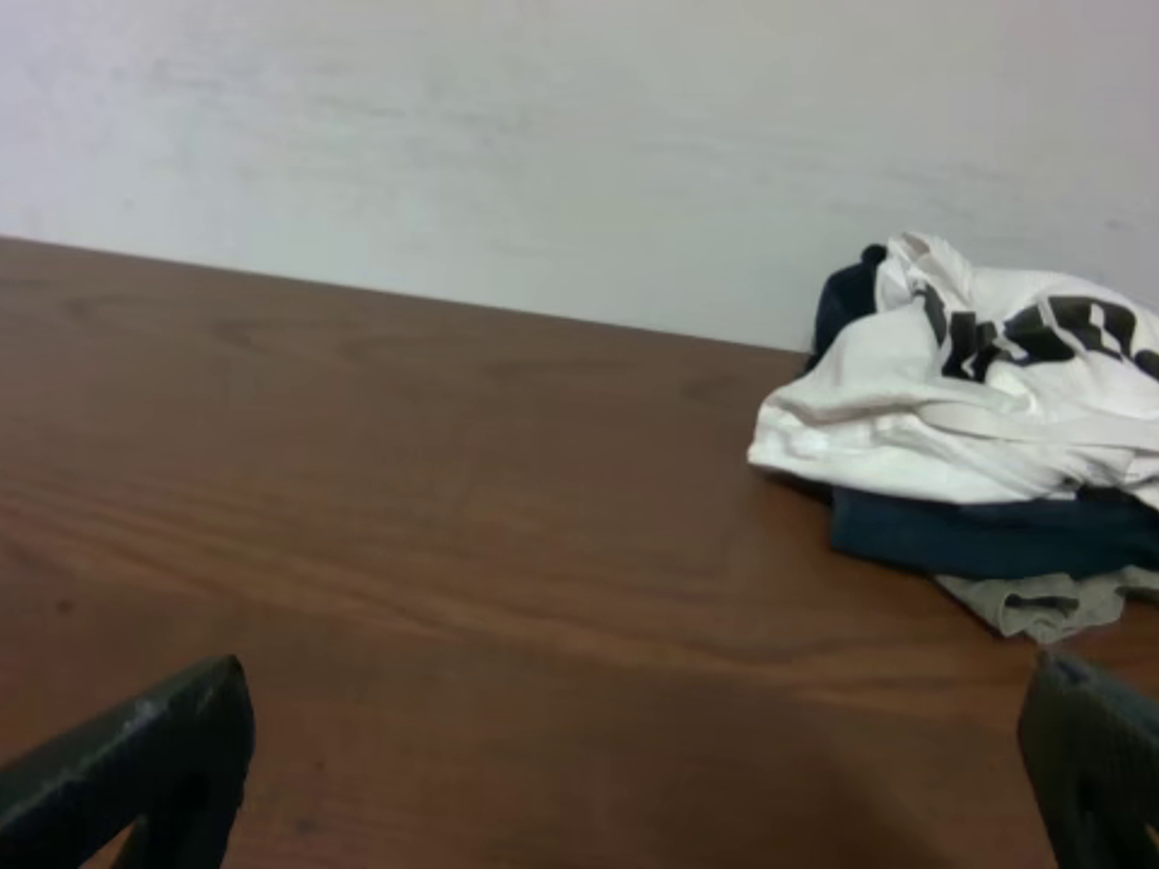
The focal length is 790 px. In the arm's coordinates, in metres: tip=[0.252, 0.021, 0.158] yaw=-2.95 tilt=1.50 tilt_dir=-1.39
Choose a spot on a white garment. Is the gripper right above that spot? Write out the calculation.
White garment: at (913, 423)
Spot straight below the gripper: below the picture
Offset right in the picture ≈ 0.147 m
Offset up in the picture ≈ 0.277 m
Picture right, in the arm's axes = (cos(yaw), sin(yaw)) = (cos(-2.95), sin(-2.95)) = (-0.982, -0.190)
Picture up, in the arm's axes = (-sin(yaw), cos(yaw)) = (0.190, -0.982)
Move = offset right × picture right + offset up × picture up = 0.147 × (-0.982, -0.190) + 0.277 × (0.190, -0.982) = (-0.092, -0.300) m
New position = tip + move = (0.252, 0.021) + (-0.092, -0.300) = (0.160, -0.279) m
Distance to move = √((-0.092)² + (-0.300)²) = 0.314 m
Lined up (within 0.02 m)? 0.314 ≥ 0.02, so no
